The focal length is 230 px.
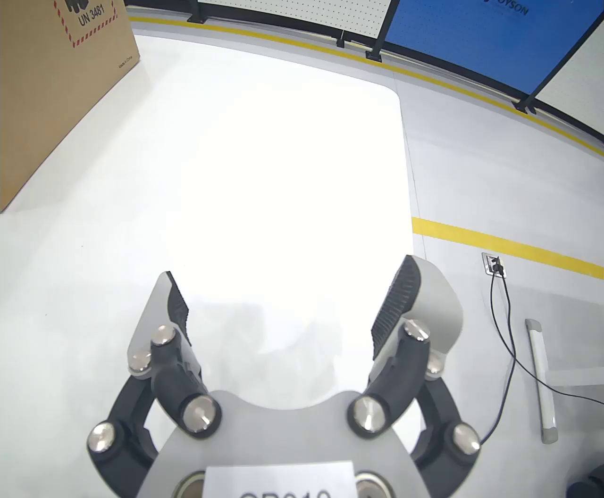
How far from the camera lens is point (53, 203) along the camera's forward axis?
212 mm

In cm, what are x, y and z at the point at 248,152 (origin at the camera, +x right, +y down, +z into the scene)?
(-5.6, -11.8, 27.0)

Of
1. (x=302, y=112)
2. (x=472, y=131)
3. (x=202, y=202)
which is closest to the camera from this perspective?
(x=202, y=202)

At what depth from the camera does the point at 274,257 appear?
8.63 inches

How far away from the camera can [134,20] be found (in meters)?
1.596

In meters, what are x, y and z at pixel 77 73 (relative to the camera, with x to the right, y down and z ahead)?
(-0.251, -0.207, 0.234)

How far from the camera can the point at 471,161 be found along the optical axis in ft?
4.693

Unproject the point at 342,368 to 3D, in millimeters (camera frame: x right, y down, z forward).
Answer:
(38, 96, 188)

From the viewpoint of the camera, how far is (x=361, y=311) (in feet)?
0.684

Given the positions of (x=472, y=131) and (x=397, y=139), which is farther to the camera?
(x=472, y=131)

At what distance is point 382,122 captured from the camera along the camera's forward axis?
333mm

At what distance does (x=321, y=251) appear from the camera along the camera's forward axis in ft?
0.746

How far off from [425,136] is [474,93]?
1.060 meters

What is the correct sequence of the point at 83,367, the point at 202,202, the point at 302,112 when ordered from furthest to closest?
1. the point at 302,112
2. the point at 202,202
3. the point at 83,367

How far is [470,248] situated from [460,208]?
264mm

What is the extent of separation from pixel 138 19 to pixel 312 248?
2654 mm

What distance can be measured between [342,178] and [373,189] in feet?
0.125

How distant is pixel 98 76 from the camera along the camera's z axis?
0.262 metres

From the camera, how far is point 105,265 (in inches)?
7.76

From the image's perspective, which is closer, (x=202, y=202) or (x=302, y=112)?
(x=202, y=202)

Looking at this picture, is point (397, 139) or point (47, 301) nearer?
point (47, 301)

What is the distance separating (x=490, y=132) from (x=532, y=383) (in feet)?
5.719

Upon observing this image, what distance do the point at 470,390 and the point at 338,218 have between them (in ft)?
2.999
